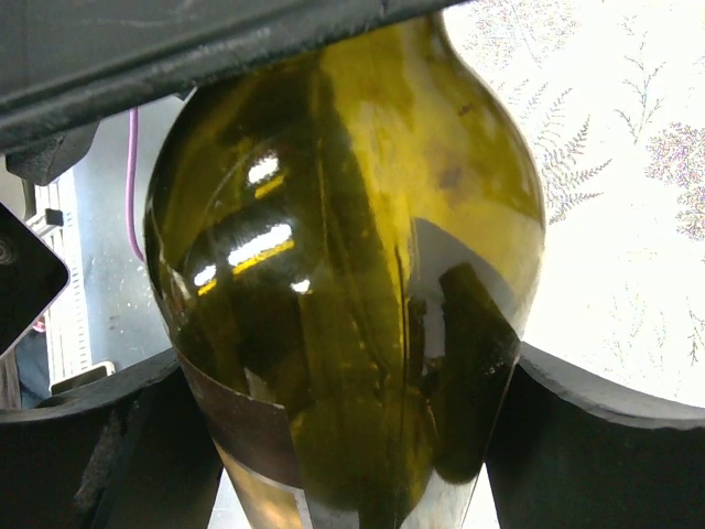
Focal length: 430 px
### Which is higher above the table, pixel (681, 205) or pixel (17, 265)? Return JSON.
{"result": "pixel (17, 265)"}

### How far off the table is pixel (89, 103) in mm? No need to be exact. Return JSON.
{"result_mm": 373}

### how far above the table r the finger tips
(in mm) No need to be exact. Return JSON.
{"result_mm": 268}

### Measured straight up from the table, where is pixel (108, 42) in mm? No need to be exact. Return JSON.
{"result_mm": 374}

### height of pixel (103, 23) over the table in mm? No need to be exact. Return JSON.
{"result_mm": 374}

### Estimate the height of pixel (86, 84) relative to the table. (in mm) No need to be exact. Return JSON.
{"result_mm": 374}

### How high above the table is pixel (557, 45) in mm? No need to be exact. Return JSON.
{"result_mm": 0}

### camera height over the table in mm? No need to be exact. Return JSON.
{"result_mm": 399}

